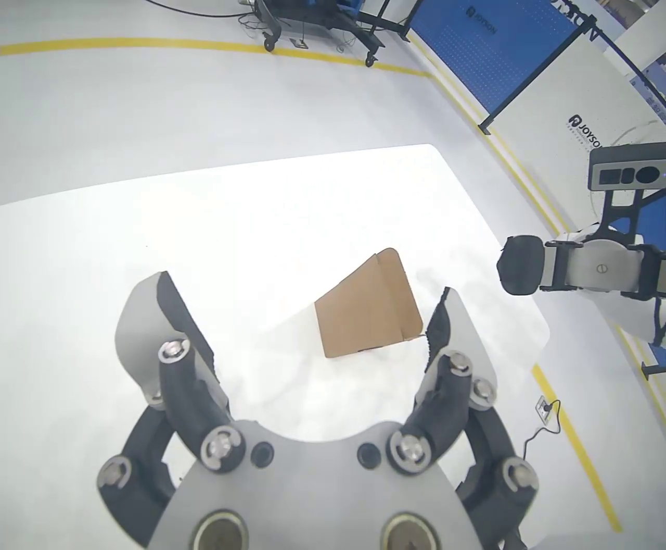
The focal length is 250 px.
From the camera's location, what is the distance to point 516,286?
237mm

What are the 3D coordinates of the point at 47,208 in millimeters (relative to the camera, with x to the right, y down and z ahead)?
(-310, -82, 261)

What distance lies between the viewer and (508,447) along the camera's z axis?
6.9 cm

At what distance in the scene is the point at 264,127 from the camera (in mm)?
1330

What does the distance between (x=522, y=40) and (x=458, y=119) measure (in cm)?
83.0

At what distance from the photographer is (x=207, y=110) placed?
1.227 metres

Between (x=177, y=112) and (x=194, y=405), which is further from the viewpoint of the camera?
(x=177, y=112)

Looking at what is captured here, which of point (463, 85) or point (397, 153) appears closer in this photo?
point (397, 153)

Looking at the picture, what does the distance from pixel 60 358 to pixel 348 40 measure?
120.47 inches

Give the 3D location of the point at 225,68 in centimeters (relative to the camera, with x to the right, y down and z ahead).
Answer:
(-54.9, -124.3, 139.8)

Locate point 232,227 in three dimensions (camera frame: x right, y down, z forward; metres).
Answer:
(-0.121, -0.075, 0.352)

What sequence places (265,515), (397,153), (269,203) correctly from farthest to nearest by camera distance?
(397,153)
(269,203)
(265,515)

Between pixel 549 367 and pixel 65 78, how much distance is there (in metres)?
3.094

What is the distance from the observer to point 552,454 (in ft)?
4.146

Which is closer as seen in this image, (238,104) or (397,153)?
(397,153)

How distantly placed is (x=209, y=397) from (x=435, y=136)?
8.547ft

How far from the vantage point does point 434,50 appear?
2.670 metres

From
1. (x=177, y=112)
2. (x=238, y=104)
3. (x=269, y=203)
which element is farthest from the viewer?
(x=238, y=104)

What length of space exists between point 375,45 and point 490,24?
4.160ft

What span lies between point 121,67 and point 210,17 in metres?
0.876

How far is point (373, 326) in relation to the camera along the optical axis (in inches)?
9.49

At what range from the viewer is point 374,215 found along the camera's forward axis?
48.6cm

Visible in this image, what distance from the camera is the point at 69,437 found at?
20.7cm
